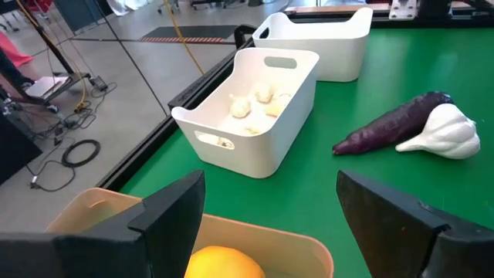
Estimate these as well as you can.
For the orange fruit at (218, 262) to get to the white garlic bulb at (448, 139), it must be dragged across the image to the right.
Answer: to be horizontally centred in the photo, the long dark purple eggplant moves left.
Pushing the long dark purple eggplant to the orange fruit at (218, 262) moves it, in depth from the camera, closer
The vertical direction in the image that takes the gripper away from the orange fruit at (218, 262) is up.
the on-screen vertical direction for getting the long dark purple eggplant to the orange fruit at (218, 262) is down
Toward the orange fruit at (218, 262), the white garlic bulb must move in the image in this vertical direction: down.
